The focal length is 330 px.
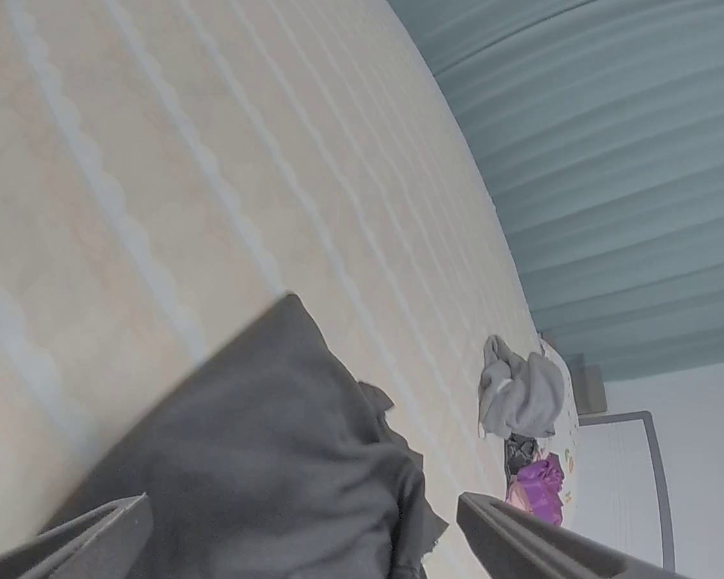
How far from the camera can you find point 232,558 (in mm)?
124

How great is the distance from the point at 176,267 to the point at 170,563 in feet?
0.50

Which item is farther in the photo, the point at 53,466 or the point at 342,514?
the point at 342,514

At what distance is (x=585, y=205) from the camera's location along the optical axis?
135.9 centimetres

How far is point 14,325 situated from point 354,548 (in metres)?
0.24

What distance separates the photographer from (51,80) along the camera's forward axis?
0.13m

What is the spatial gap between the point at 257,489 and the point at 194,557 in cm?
4.8

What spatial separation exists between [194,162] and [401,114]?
50.1cm

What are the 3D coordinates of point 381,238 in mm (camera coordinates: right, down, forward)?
(22, -56, 375)

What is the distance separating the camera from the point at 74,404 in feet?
0.34

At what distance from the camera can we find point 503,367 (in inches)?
22.70

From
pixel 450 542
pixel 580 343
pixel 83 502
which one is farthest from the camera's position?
pixel 580 343

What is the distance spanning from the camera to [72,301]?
4.60 inches

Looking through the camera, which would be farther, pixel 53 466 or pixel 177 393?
pixel 177 393

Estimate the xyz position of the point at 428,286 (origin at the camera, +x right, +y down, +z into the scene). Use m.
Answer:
(0.089, -0.005, 0.451)

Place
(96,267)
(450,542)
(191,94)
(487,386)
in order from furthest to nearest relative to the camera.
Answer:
1. (487,386)
2. (450,542)
3. (191,94)
4. (96,267)

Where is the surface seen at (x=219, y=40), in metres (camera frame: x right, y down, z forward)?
(-0.118, -0.233, 0.253)

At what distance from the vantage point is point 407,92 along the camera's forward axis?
0.71 m

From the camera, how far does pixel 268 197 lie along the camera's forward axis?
0.25 metres

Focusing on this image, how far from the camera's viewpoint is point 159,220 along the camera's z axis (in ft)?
0.55

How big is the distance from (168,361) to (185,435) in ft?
0.13

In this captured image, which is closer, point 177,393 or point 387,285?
point 177,393

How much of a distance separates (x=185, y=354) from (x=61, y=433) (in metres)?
0.07
